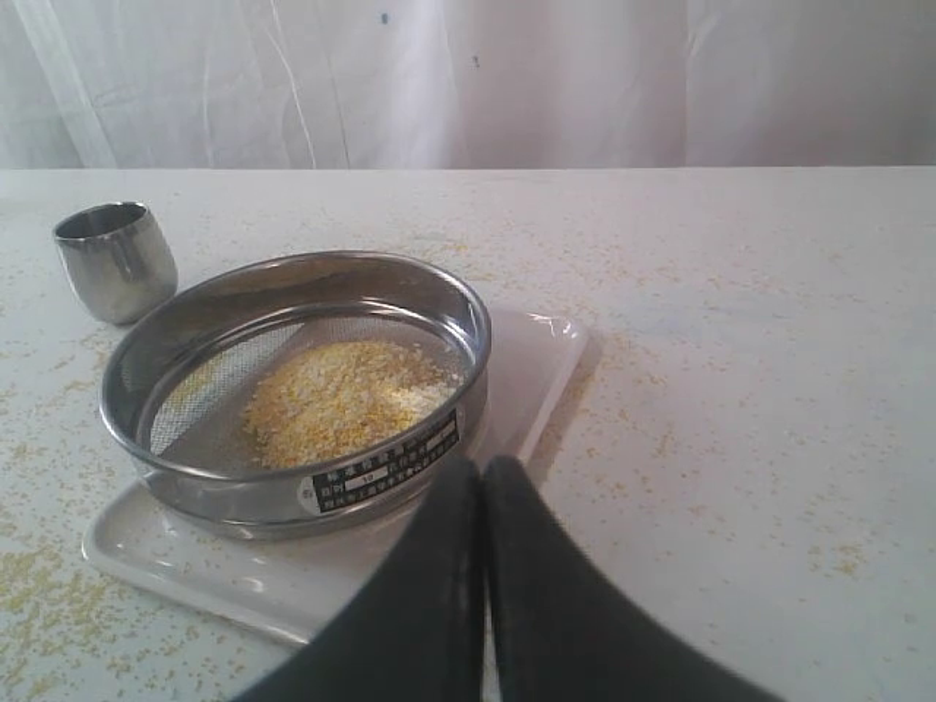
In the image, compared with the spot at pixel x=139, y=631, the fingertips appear higher.
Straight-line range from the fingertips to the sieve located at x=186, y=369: 36.0 centimetres.
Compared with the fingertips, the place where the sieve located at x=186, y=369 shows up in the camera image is higher.
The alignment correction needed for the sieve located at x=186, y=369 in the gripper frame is 16.7 centimetres to the left and 10.6 centimetres down.
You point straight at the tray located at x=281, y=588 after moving 8.1 centimetres to the left and 14.9 centimetres down.
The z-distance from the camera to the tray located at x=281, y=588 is 32.0 centimetres.
